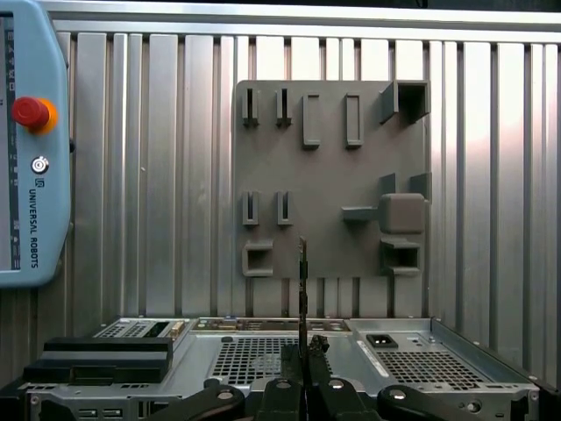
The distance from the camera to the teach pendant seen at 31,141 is 34.3 cm.
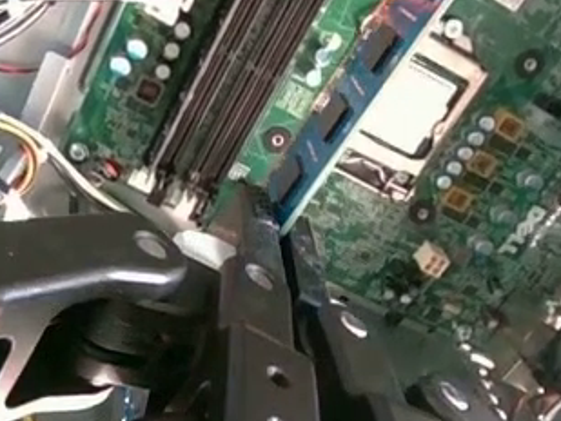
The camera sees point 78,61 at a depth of 29.8 cm.
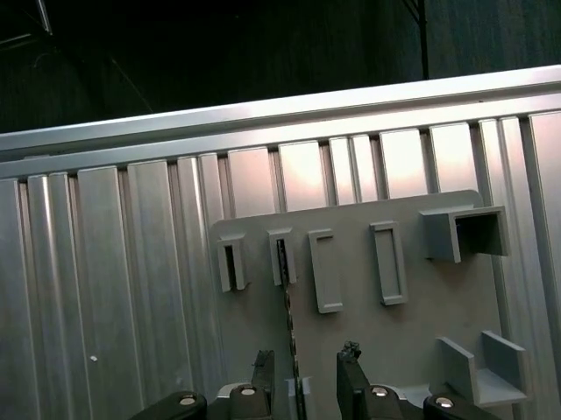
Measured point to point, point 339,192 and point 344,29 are 102.3 cm apart.
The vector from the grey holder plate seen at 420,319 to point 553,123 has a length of 18.5 cm.
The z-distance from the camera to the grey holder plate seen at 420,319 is 25.7 cm.
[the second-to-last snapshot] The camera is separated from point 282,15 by 28.5 cm.
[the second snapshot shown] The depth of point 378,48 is 16.5 cm.
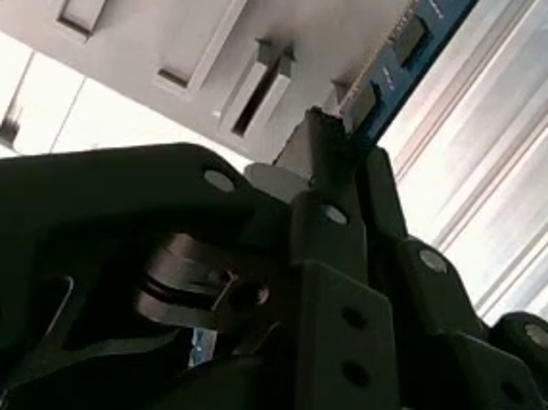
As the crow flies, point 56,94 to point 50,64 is 1.4 cm.
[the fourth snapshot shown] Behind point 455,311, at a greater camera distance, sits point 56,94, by 20.9 cm.
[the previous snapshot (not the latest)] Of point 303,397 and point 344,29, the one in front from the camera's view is point 303,397.
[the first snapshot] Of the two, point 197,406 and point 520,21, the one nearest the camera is point 197,406.
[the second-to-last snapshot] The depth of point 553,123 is 26.8 cm.
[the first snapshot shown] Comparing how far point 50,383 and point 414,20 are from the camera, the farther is point 414,20.
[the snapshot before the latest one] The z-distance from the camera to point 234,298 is 25.9 cm.
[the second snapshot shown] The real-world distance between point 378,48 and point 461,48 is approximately 14.6 cm.
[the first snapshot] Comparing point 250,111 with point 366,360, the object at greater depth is point 250,111.
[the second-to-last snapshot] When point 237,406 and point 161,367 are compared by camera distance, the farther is point 161,367.
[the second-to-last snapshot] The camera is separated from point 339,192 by 26.6 cm.
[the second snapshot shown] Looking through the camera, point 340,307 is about 13.5 cm away.
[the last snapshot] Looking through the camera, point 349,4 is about 29.9 cm away.
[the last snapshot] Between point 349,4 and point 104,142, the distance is 12.4 cm.
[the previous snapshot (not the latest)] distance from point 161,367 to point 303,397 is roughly 10.9 cm
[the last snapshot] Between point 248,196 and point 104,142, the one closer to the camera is point 248,196.
